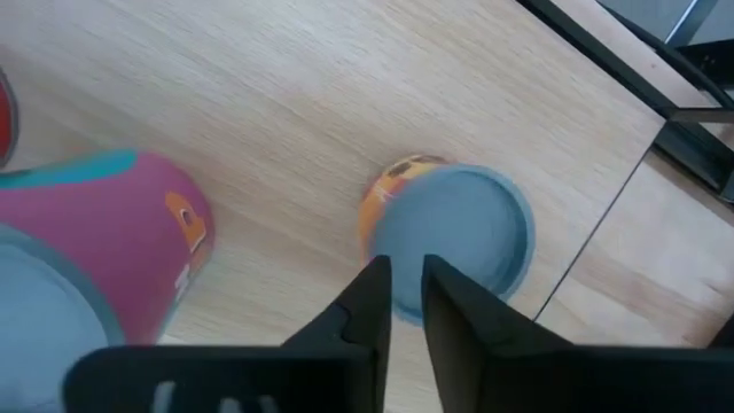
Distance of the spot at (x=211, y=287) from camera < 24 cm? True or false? true
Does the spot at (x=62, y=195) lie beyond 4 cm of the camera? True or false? true
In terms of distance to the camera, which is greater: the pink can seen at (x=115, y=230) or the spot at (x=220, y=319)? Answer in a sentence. The spot at (x=220, y=319) sits farther back.
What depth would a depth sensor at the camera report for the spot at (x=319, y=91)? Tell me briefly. 14.2 cm from the camera.
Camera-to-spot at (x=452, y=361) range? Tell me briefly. Around 7.6 cm.
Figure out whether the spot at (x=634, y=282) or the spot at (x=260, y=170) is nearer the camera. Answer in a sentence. It looks like the spot at (x=260, y=170) is nearer.
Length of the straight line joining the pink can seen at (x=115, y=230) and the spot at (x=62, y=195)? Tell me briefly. About 1.3 cm apart.
